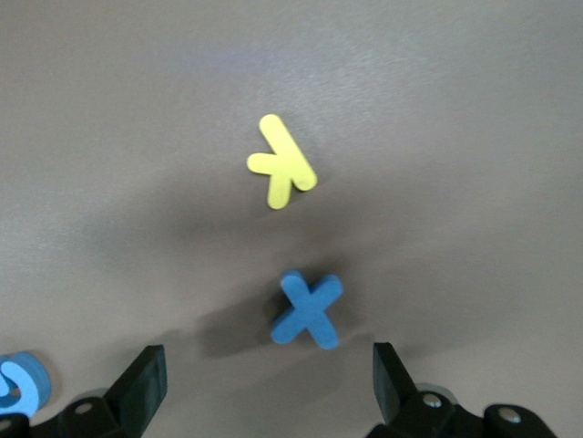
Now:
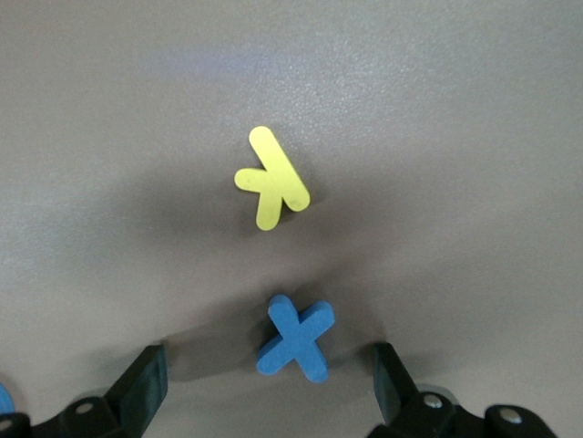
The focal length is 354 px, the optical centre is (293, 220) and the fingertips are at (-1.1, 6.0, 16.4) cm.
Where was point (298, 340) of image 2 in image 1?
[309, 310]
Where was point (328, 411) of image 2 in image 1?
[338, 377]
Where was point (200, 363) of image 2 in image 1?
[217, 339]
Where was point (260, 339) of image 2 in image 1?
[274, 311]
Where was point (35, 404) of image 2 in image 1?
[69, 389]
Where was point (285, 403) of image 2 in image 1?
[298, 371]
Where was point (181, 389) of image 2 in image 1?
[199, 367]
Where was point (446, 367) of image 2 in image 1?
[446, 351]
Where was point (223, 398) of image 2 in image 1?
[240, 369]
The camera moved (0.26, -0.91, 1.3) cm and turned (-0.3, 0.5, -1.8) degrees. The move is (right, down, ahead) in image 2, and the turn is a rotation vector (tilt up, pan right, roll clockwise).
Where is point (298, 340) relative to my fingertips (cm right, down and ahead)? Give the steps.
Match in image 1: (309, 310)
Lens distortion: small
Corrected for the turn = (309, 310) rotated by (0.3, -0.5, 1.8) degrees = (303, 308)
Shift in y = 308 - 340 = -32 px
Pixels from centre = 308 - 220 = 88 px
Depth = (focal length * move down - pixels from centre * move ahead) / shift = (354 * (-0.91) - 88 * 1.3) / (-32) = (-322.14 - 114.4) / (-32) = -436.54 / (-32) = 13.6 cm
Right of the camera = (x - centre x) * depth / focal length = (298 - 293) * 13.6 / 354 = 0.2 cm
Down from the camera = (y - centre y) * depth / focal length = (340 - 220) * 13.6 / 354 = 4.6 cm
From the fingertips = (right, down, depth) - fingertips = (0.2, 4.6, 13.6) - (-1.1, 6.0, 16.4) = (1.3, -1.4, -2.8) cm
Would the fingertips close on that exact spot? maybe
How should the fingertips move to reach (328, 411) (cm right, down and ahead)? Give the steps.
Match in image 1: (338, 377)
Lens distortion: small
Corrected for the turn = (338, 377) rotated by (0.3, -0.5, 1.8) degrees = (330, 376)
Shift in y = 376 - 411 = -35 px
Pixels from centre = 376 - 220 = 156 px
Depth = (focal length * move down - pixels from centre * move ahead) / shift = (354 * (-0.91) - 156 * 1.3) / (-35) = (-322.14 - 202.8) / (-35) = -524.94 / (-35) = 15.0 cm
Right of the camera = (x - centre x) * depth / focal length = (328 - 293) * 15.0 / 354 = 1.5 cm
Down from the camera = (y - centre y) * depth / focal length = (411 - 220) * 15.0 / 354 = 8.1 cm
From the fingertips = (right, down, depth) - fingertips = (1.5, 8.1, 15.0) - (-1.1, 6.0, 16.4) = (2.6, 2.1, -1.4) cm
Would the fingertips close on that exact spot? no
